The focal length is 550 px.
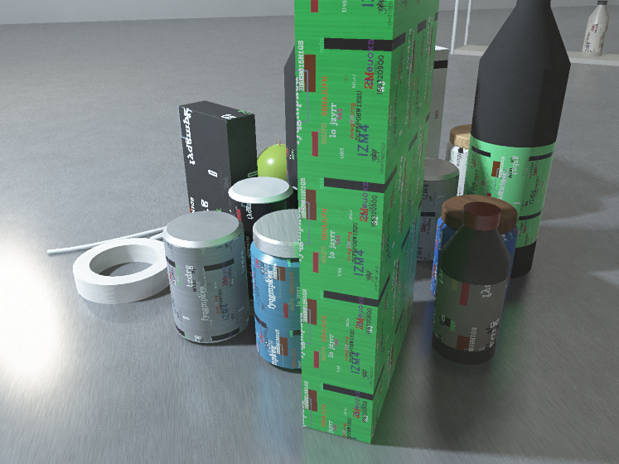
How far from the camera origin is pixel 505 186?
1.920 ft

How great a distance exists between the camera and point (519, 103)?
1.795ft

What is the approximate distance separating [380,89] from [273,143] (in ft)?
2.699

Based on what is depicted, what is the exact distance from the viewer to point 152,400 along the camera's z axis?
0.461 meters

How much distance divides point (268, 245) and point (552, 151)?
333 mm

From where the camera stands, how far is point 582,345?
20.59 inches

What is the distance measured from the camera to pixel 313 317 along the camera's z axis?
384 mm

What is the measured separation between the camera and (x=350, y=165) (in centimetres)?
32.7

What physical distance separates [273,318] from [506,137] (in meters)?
0.302

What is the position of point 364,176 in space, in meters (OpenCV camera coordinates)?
(0.032, -0.033, 0.328)

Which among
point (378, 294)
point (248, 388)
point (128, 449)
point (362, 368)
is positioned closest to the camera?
point (378, 294)

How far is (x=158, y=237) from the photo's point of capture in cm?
72.7

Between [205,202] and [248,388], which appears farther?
[205,202]

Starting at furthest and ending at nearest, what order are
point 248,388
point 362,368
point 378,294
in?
point 248,388, point 362,368, point 378,294

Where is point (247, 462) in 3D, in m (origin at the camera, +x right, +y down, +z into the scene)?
(-0.045, 0.168, 0.403)

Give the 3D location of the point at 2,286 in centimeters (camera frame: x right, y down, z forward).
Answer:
(-34.9, 6.2, 62.8)

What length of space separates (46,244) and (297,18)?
55.5 centimetres

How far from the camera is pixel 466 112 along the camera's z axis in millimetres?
1325

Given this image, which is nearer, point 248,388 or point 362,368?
point 362,368

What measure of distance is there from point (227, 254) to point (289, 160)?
138 mm

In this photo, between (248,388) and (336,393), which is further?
(248,388)

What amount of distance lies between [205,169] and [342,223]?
0.321 m

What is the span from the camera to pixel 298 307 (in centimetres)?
45.9
